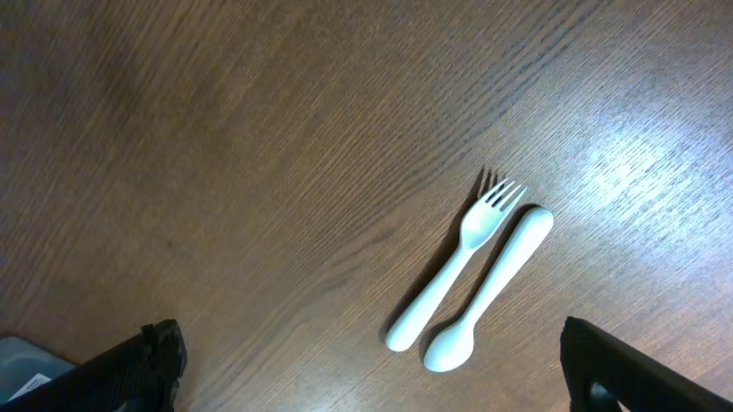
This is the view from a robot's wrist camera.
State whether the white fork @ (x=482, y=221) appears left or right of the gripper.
Right
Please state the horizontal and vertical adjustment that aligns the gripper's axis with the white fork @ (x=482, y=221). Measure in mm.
81 millimetres right; 45 millimetres down
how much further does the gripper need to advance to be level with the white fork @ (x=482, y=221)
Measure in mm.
155 millimetres
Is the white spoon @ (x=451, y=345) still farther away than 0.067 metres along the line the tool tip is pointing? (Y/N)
Y
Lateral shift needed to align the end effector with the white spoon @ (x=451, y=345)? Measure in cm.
6.8 centimetres right
